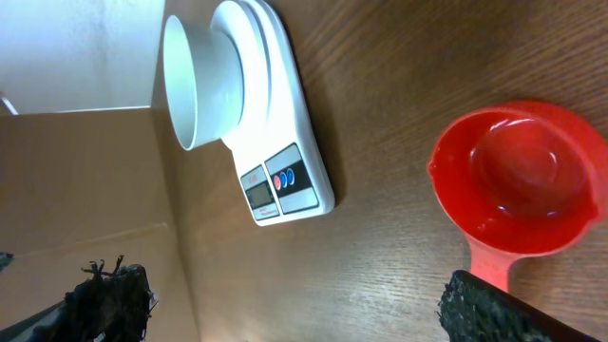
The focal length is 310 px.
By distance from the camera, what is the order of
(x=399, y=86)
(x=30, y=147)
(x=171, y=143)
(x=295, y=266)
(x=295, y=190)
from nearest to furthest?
(x=399, y=86), (x=295, y=190), (x=295, y=266), (x=171, y=143), (x=30, y=147)

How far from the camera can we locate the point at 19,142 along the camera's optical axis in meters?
0.888

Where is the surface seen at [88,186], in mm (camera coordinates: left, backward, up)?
(648, -932, -48)

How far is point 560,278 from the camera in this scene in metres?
0.130

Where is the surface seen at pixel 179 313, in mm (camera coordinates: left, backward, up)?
(378, -947, -440)

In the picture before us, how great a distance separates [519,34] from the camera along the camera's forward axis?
12.9 cm

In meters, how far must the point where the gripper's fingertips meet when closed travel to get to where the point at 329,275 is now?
0.195

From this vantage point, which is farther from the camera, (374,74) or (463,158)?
(374,74)

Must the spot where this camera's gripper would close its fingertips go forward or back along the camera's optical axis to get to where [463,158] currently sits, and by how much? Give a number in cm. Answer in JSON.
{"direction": "forward", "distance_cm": 4.4}

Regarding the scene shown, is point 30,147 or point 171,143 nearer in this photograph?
point 171,143

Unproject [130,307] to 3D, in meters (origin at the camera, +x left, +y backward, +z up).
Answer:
(0.046, -0.083, -0.037)

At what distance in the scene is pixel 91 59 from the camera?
76.5cm

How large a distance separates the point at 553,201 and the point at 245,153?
271 mm

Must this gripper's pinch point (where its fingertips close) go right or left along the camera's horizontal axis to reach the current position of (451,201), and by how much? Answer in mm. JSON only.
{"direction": "right", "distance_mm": 69}

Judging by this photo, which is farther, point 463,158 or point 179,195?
point 179,195

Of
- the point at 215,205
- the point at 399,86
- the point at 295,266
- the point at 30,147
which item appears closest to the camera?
the point at 399,86

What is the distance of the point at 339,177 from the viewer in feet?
0.803

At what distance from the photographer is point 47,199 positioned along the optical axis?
88.0 cm

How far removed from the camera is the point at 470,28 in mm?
145

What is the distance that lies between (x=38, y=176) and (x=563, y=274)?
45.55 inches

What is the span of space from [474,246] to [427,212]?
0.154 ft

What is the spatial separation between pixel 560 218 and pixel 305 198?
17.4 centimetres

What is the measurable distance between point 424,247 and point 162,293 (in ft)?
3.166

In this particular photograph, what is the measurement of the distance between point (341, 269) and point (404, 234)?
8.3 centimetres

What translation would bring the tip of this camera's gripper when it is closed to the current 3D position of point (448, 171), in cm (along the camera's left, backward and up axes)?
(-6.7, -4.5, 3.5)

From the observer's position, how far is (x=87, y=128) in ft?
3.190

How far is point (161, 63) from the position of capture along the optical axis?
0.785 meters
